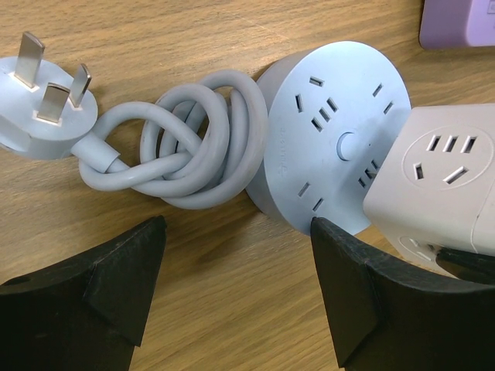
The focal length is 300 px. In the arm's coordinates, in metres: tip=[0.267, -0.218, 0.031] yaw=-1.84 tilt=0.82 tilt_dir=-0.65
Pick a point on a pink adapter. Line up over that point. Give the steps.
Pink adapter: pixel (454, 23)
Where the gripper would land: (225, 213)
Error right in the picture ≈ 0.133 m
Error up in the picture ≈ 0.108 m
Picture right, in the arm's axes = (cos(yaw), sin(yaw)) = (cos(-1.84), sin(-1.84)) = (-0.266, -0.964)
Picture up, in the arm's axes = (-sin(yaw), cos(yaw)) = (0.964, -0.266)
Move = error right × picture right + error up × picture up = 0.133 × (-0.266, -0.964) + 0.108 × (0.964, -0.266) = (0.069, -0.157) m
Goal = tip + move = (0.267, -0.218) + (0.069, -0.157) = (0.336, -0.375) m
Length of the move = √(0.069² + (-0.157)²) = 0.171 m
Already lined up (within 0.02 m)? 0.171 ≥ 0.02, so no
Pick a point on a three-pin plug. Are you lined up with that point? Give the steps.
Three-pin plug: pixel (49, 108)
Where the gripper would land: (225, 213)
Error right in the picture ≈ -0.073 m
Error up in the picture ≈ 0.051 m
Picture right, in the arm's axes = (cos(yaw), sin(yaw)) = (cos(-1.84), sin(-1.84)) = (-0.266, -0.964)
Picture up, in the arm's axes = (-sin(yaw), cos(yaw)) = (0.964, -0.266)
Move = error right × picture right + error up × picture up = -0.073 × (-0.266, -0.964) + 0.051 × (0.964, -0.266) = (0.069, 0.057) m
Goal = tip + move = (0.267, -0.218) + (0.069, 0.057) = (0.336, -0.161) m
Length of the move = √(0.069² + 0.057²) = 0.089 m
Lined up (within 0.02 m)? 0.089 ≥ 0.02, so no
